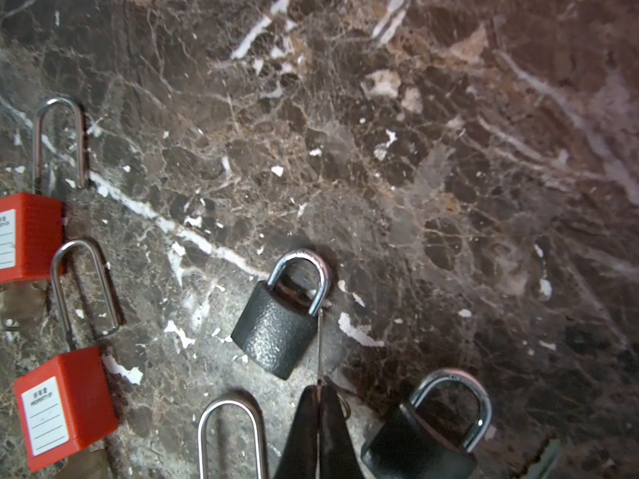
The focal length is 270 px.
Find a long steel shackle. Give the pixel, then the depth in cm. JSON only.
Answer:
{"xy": [230, 431], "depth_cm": 12.9}

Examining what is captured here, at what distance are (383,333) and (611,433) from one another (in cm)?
8.1

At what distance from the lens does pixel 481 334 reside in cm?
10.5

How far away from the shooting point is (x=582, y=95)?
0.337ft

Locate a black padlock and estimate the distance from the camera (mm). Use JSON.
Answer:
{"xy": [280, 327], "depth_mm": 113}

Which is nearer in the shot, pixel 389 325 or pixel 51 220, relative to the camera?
pixel 389 325

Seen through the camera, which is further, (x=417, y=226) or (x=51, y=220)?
(x=51, y=220)

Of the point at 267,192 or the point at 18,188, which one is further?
the point at 18,188

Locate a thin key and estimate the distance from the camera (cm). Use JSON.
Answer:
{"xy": [320, 344], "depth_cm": 12.1}

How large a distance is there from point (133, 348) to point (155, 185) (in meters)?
0.086

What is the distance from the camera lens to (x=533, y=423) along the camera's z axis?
0.325 ft

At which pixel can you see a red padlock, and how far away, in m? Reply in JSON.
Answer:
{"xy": [18, 236], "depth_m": 0.146}

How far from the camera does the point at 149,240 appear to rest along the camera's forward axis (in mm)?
149

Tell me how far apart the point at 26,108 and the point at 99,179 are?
0.275 ft

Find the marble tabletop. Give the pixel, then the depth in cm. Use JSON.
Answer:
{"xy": [475, 166], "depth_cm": 11.0}

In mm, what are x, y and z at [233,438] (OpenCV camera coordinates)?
(-42, 91, 129)

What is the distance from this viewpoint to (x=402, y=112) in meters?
0.119

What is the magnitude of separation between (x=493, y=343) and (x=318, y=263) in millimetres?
74

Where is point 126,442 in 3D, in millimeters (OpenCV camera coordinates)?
(-107, 105, 145)

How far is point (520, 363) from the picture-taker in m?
0.101

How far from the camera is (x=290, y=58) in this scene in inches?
5.27

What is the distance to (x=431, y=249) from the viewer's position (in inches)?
4.41
